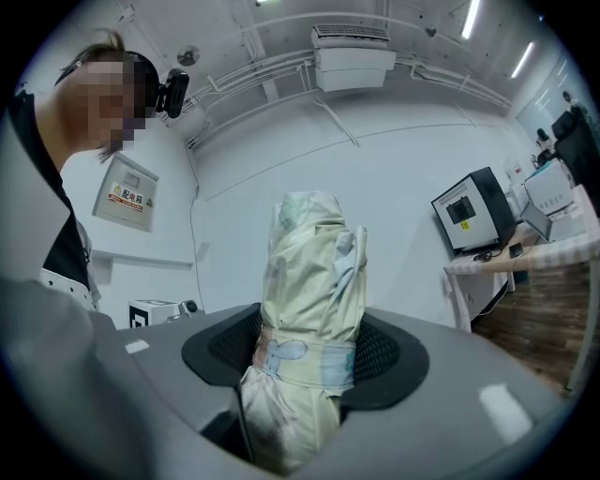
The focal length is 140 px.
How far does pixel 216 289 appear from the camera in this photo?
1.056 meters

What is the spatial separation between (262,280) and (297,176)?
0.912 m

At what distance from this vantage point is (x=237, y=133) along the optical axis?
1442 millimetres

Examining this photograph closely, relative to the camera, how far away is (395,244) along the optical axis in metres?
0.920

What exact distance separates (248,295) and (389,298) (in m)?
1.027

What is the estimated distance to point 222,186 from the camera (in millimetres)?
1297

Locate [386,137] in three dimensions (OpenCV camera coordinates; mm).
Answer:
(887, -1026, 1156)

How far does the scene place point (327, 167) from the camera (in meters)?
1.160

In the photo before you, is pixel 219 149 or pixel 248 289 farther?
pixel 219 149

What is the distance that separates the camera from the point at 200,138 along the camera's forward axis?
1.343 m

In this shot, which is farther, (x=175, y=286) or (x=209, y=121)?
(x=209, y=121)

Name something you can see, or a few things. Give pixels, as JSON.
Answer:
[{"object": "umbrella", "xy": [309, 292]}]

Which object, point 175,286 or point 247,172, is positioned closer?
point 175,286

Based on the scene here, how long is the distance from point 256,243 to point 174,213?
81.3cm

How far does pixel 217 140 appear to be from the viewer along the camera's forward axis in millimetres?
1474

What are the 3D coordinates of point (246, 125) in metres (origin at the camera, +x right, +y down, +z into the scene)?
(-0.698, -1.410, 1.455)

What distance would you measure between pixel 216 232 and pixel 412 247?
1636 mm

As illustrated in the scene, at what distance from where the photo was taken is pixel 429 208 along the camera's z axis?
92.7 cm
